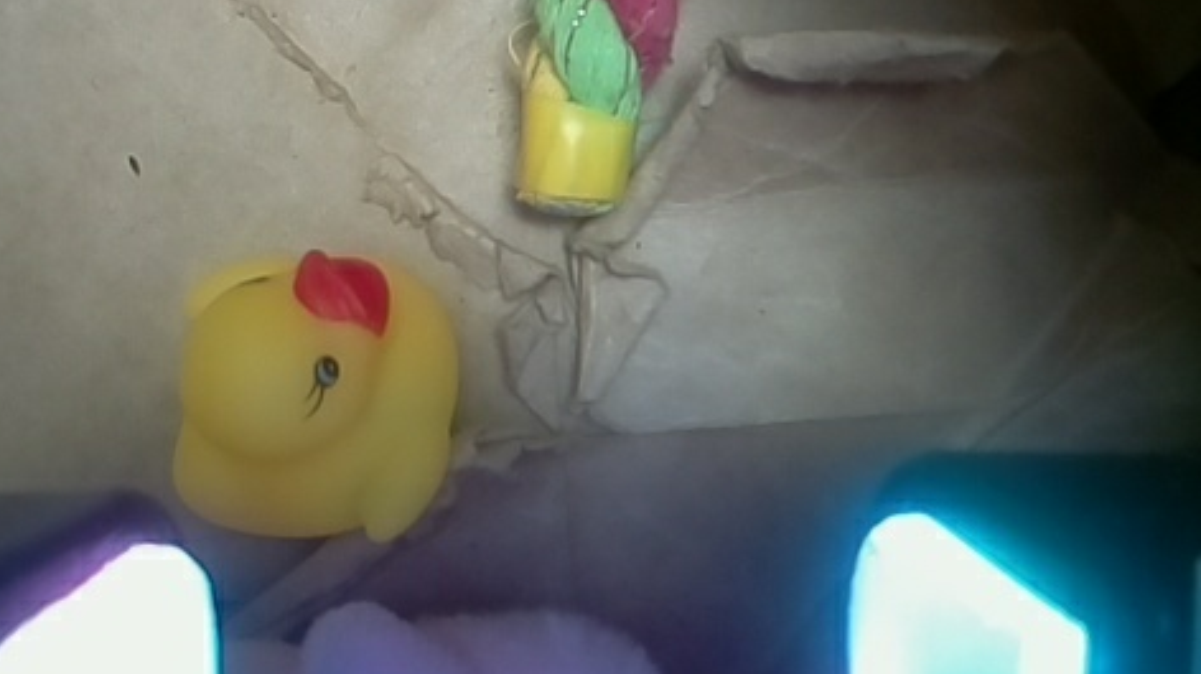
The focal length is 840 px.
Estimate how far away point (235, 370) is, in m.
0.081
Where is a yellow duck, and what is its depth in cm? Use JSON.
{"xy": [316, 387], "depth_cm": 8.1}
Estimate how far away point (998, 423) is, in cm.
10.4
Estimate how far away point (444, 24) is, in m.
0.107
